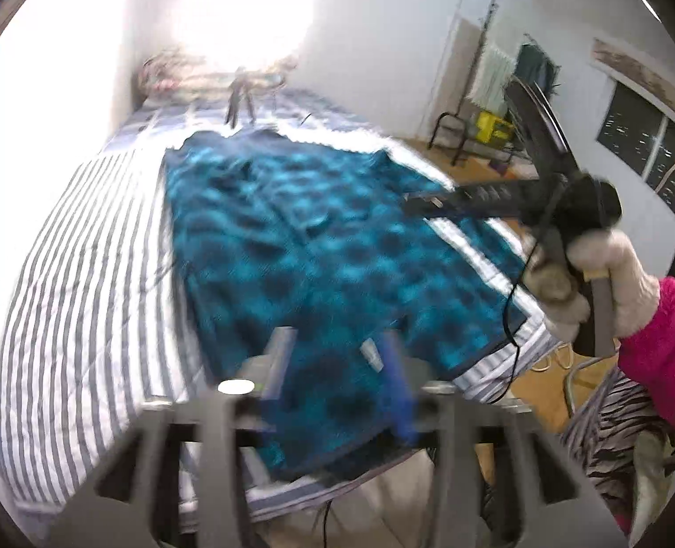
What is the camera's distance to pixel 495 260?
0.449 meters

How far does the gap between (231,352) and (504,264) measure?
46.8cm

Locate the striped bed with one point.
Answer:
(82,271)

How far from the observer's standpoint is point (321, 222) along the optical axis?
404 millimetres

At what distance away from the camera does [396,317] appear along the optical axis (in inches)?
12.54

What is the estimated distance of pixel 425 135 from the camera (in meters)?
2.233

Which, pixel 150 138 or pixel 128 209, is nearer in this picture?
pixel 128 209

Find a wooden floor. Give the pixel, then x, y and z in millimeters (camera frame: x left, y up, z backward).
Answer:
(475, 170), at (-1153, 854, -1941)

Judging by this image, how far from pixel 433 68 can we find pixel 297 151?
2.077 metres

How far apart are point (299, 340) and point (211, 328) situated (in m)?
0.092

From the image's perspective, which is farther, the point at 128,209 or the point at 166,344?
the point at 128,209

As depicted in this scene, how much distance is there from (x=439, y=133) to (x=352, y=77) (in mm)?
941

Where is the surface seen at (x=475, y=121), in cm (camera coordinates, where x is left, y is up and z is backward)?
(-126.3, 138.4, -196.0)

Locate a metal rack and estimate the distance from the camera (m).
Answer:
(464,138), 1.834 m

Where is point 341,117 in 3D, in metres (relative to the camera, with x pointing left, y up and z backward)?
(-0.018, 0.642, -0.989)

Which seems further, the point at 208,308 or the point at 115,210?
the point at 115,210

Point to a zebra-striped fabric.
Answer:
(613, 425)

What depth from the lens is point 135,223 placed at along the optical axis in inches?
14.17

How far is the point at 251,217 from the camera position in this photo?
37.8cm

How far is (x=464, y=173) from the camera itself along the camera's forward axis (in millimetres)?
1935

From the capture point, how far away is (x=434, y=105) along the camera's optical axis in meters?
1.995
